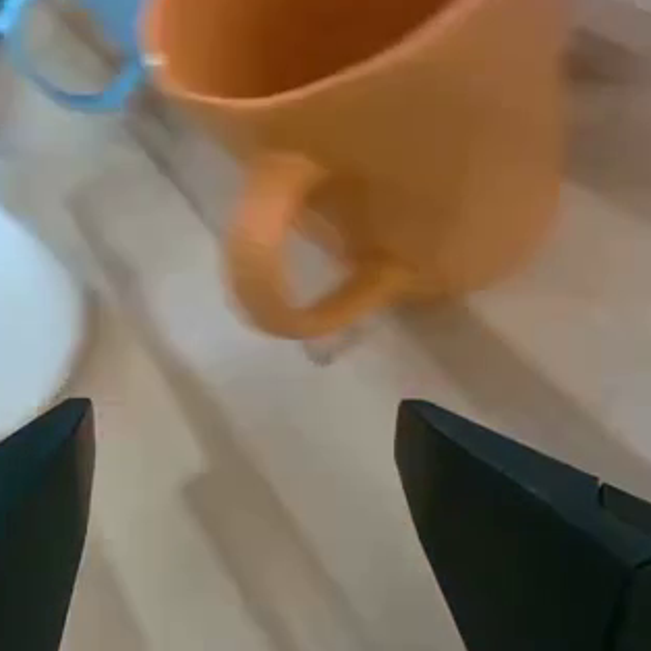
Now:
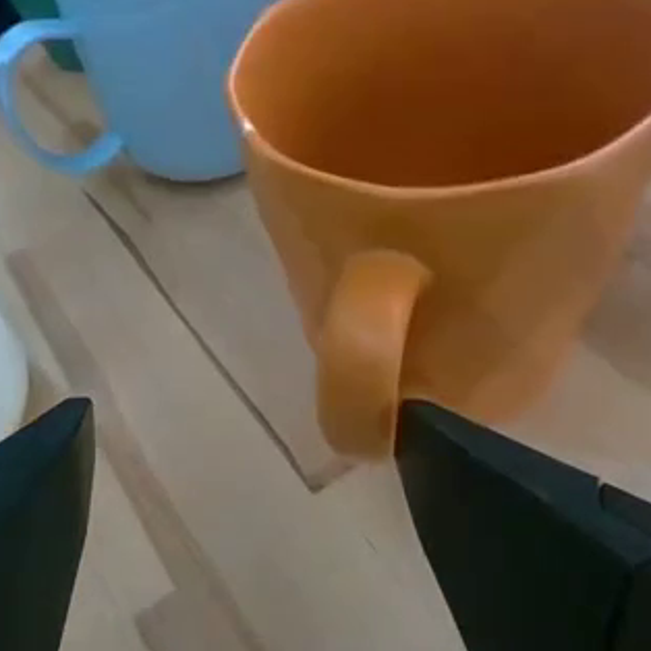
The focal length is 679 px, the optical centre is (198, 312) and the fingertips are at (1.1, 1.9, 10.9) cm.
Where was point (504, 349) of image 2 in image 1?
[447, 218]
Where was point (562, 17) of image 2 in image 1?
out of view
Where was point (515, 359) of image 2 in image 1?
[466, 224]
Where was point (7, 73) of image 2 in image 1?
[13, 32]
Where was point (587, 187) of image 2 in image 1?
[417, 66]
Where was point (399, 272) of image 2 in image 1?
[287, 174]
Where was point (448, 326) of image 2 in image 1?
[374, 208]
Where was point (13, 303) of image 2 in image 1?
[73, 239]
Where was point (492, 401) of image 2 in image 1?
[476, 263]
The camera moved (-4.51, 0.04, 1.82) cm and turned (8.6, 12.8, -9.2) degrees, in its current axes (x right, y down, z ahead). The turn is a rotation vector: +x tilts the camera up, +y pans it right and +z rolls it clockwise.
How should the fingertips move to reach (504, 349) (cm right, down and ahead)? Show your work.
Match in image 1: (447, 218)
Lens distortion: small
With the camera's turn undone = (447, 218) rotated by (-8.6, -12.8, 9.2) degrees = (288, 350)
Shift in x = 288 - 504 = -216 px
Pixels from centre = 288 - 198 = 90 px
Depth = (focal length * move right - pixels from centre * move ahead) / shift = (679 * (-4.51) - 90 * 1.82) / (-216) = (-3062.29 - 163.8) / (-216) = -3226.09 / (-216) = 14.9 cm
Right of the camera = (x - centre x) * depth / focal length = (504 - 198) * 14.9 / 679 = 6.7 cm
Down from the camera = (y - centre y) * depth / focal length = (349 - 312) * 14.9 / 679 = 0.8 cm
Offset = (right, down, depth) - fingertips = (6.7, 0.8, 14.9) - (1.1, 1.9, 10.9) = (5.6, -1.1, 4.0) cm
If I closed now, would that point be between the fingertips? no
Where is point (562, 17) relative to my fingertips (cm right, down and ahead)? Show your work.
Match in image 1: out of view, so can't triangulate
Depth ≈ 15.0 cm
Right of the camera ≈ 8.2 cm
Down from the camera ≈ -6.6 cm
Offset = (right, down, depth) - fingertips = (8.2, -6.6, 15.0) - (1.1, 1.9, 10.9) = (7.1, -8.5, 4.1) cm
If I closed now, would that point be between the fingertips? no
